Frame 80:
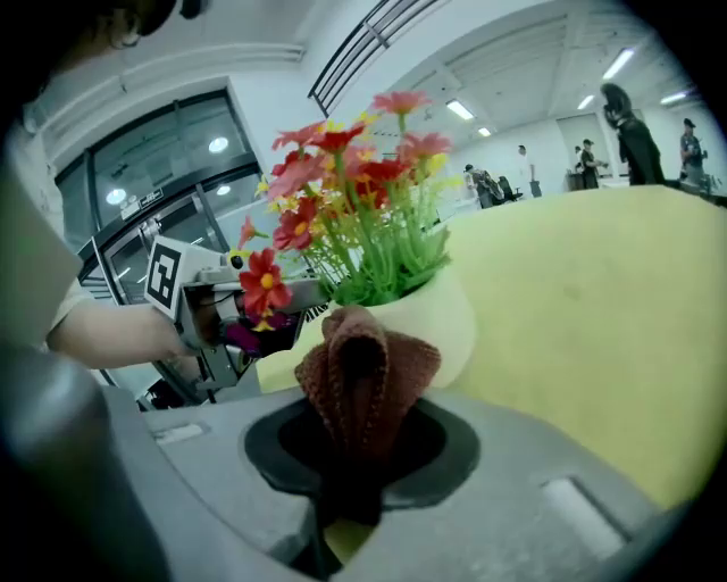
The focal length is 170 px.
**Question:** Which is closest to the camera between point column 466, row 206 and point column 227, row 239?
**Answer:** point column 227, row 239

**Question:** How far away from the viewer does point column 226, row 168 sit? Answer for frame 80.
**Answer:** 172 cm

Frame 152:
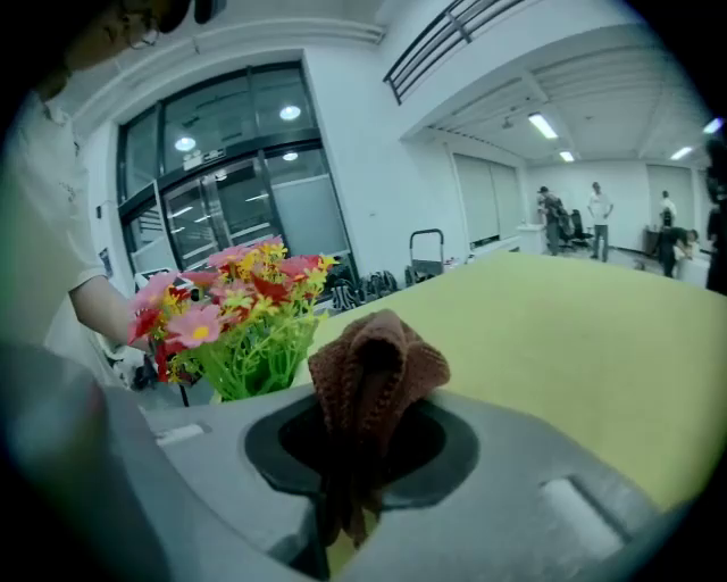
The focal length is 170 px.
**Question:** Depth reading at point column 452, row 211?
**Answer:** 290 cm

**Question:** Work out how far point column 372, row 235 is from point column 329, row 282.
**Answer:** 112 cm

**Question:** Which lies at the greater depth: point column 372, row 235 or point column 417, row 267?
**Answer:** point column 372, row 235

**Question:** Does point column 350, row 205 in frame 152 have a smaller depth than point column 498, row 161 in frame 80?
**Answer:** yes

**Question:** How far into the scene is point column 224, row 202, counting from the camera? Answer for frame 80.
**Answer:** 188 cm

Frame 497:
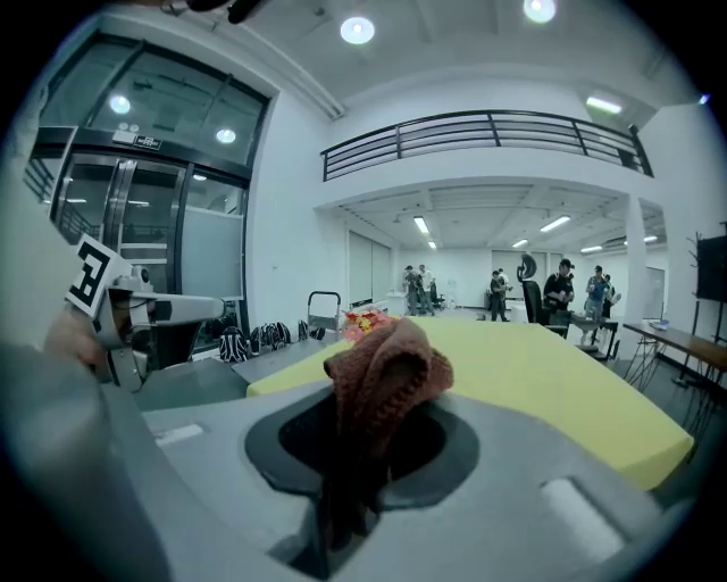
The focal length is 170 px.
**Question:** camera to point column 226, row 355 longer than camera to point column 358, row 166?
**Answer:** no

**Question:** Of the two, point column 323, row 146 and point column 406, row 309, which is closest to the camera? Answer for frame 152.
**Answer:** point column 406, row 309

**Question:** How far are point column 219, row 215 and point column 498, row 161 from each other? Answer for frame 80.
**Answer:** 736 cm

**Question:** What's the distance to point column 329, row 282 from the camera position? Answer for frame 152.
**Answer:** 302 cm

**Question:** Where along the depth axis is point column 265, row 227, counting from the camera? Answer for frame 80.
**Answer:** 224 cm

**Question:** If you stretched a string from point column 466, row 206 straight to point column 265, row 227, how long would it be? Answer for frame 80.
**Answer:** 446 cm

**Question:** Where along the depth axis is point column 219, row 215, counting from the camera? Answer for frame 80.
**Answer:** 185 cm

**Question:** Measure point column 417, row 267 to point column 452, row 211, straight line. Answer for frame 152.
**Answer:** 188 cm

